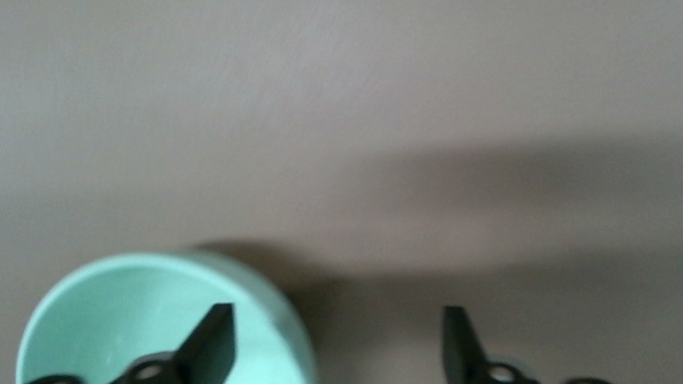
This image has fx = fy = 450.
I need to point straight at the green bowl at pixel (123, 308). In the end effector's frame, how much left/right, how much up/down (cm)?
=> It's 11.3 cm to the left and 2.1 cm down in the gripper's frame.
